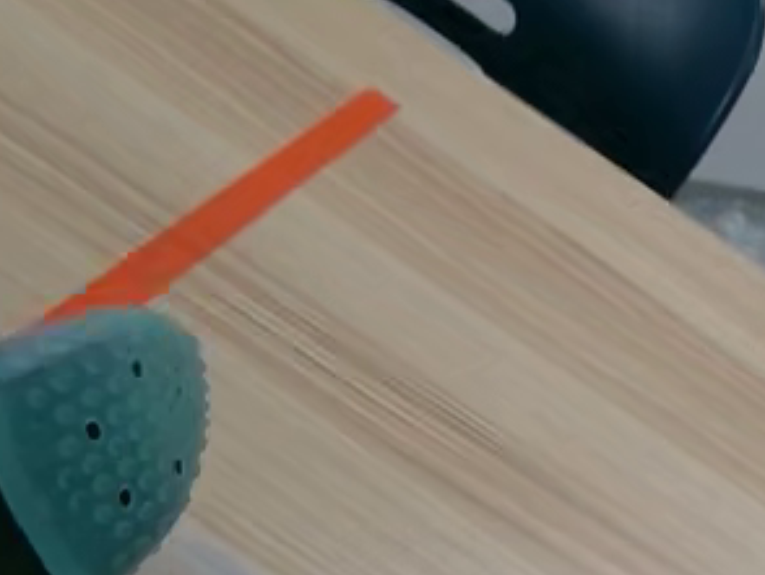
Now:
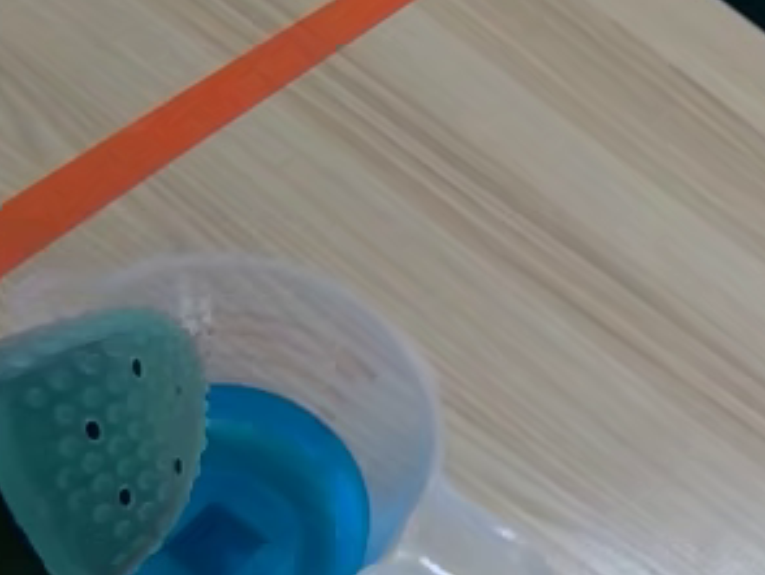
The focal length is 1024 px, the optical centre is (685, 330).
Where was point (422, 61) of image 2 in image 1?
[307, 247]
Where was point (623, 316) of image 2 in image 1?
[509, 495]
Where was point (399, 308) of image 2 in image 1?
[281, 509]
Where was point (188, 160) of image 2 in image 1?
hidden
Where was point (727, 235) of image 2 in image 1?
[614, 401]
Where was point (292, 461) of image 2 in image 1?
out of view
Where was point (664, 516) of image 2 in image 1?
out of view
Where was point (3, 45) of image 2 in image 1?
out of view
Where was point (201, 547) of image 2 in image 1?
out of view
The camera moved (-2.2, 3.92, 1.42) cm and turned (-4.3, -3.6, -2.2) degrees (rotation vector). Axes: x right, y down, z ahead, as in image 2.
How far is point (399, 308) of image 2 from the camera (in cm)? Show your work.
In image 1: (281, 509)
Lens distortion: small
With the camera's turn undone = (281, 509) rotated by (4.3, 3.6, 2.2) degrees = (352, 414)
Disparity in y = 414 − 308 = 106 px
Pixels from centre = 414 − 330 = 84 px
Depth = (focal length × move down − pixels from centre × move ahead) / disparity = (1024 × 3.92 − 84 × 1.42) / 106 = (4014.08 − 119.28) / 106 = 3894.8 / 106 = 36.7 cm
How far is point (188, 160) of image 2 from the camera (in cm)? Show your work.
In image 1: hidden, so can't triangulate
Estimated depth ≈ 35.4 cm
